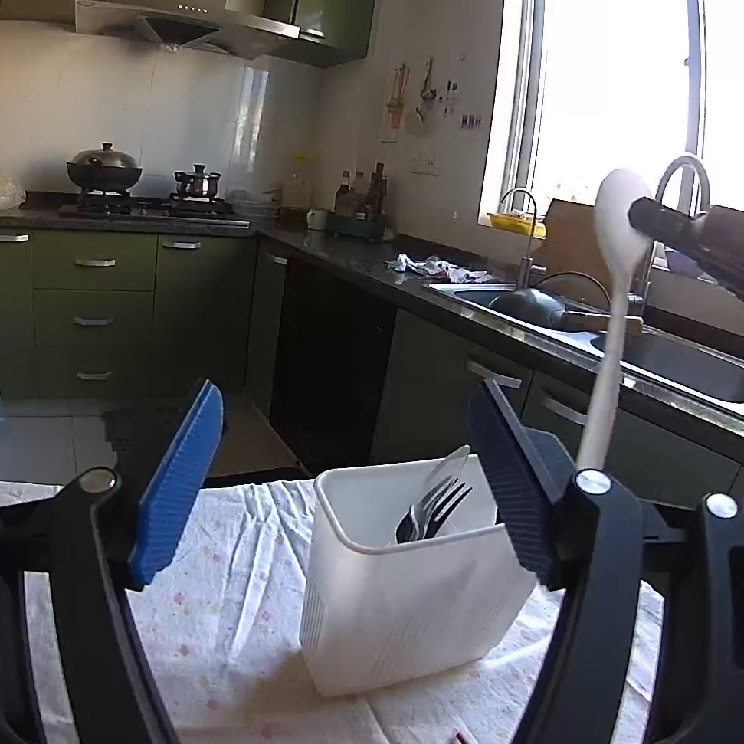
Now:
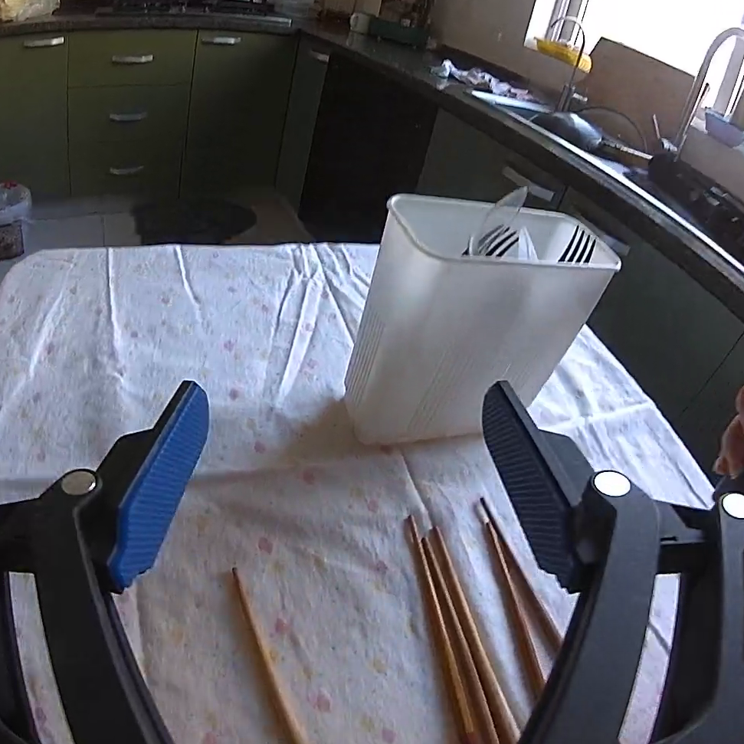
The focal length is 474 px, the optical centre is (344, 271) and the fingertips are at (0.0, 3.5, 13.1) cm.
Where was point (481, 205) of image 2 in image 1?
[427, 463]
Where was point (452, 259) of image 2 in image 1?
[382, 550]
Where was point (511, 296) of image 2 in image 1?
[453, 569]
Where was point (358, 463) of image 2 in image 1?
[320, 716]
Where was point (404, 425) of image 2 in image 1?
[365, 676]
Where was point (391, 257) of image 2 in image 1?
[322, 545]
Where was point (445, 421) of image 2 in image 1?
[410, 667]
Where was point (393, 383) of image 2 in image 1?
[343, 651]
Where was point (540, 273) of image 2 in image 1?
[482, 542]
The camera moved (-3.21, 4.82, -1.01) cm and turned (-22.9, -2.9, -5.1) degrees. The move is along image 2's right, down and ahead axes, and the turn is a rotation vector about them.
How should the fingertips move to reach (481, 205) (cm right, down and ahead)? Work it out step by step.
Same point in image 1: (427, 463)
Lens distortion: too large to triangulate
Depth: about 27.7 cm
Right of the camera: about 8.3 cm
Down from the camera: about -4.0 cm
Offset = (right, down, depth) - fingertips = (8.3, -4.0, 27.7) - (0.0, 3.5, 13.1) = (8.3, -7.5, 14.6) cm
Would the fingertips close on that exact spot? no
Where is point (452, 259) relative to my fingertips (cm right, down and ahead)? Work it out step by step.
Same point in image 1: (382, 550)
Lens distortion: too large to triangulate
Depth: about 21.4 cm
Right of the camera = (x - centre x) * depth / focal length = (452 - 344) * 21.4 / 474 = 4.9 cm
Down from the camera = (y - centre y) * depth / focal length = (259 - 271) * 21.4 / 474 = -0.5 cm
Offset = (right, down, depth) - fingertips = (4.9, -0.5, 21.4) - (0.0, 3.5, 13.1) = (4.9, -4.0, 8.3) cm
Would the fingertips close on that exact spot? no
